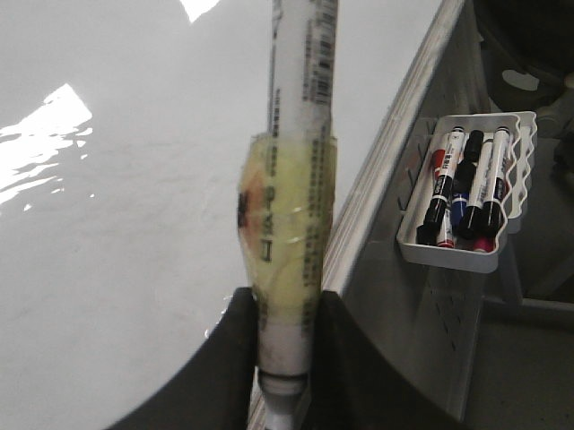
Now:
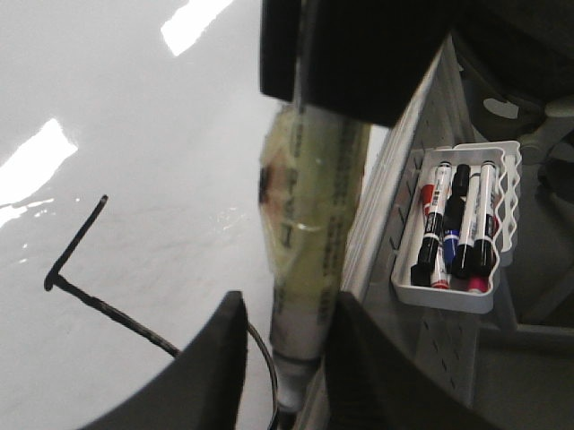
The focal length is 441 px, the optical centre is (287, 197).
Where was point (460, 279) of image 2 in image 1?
[466, 240]
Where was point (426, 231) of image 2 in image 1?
[434, 193]
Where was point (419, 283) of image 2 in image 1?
[424, 242]
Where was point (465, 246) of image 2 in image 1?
[473, 208]
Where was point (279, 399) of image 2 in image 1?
moved
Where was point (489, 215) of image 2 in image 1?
[499, 179]
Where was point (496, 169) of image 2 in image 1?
[510, 135]
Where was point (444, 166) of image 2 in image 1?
[457, 131]
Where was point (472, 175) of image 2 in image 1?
[485, 141]
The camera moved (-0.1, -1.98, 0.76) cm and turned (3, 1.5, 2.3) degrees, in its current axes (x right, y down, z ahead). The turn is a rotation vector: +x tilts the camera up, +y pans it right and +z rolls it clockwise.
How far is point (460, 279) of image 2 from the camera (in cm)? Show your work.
In image 1: (466, 240)
Lens distortion: small
With the camera's turn undone = (466, 240) rotated by (-3, -1.5, -2.3) degrees = (456, 256)
Shift in y = 256 - 279 = -23 px
Pixels from centre = 256 - 197 = 59 px
Depth = (focal length · move down - pixels from centre · move ahead) / shift = (441 · (-1.98) - 59 · 0.76) / (-23) = (-873.18 - 44.84) / (-23) = -918.02 / (-23) = 39.9 cm
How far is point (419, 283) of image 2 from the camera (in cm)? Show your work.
In image 1: (424, 242)
Lens distortion: small
With the camera's turn undone = (424, 242) rotated by (-3, -1.5, -2.3) degrees = (414, 260)
Shift in y = 260 - 283 = -23 px
Pixels from centre = 260 - 197 = 63 px
Depth = (focal length · move down - pixels from centre · move ahead) / shift = (441 · (-1.98) - 63 · 0.76) / (-23) = (-873.18 - 47.88) / (-23) = -921.06 / (-23) = 40.0 cm
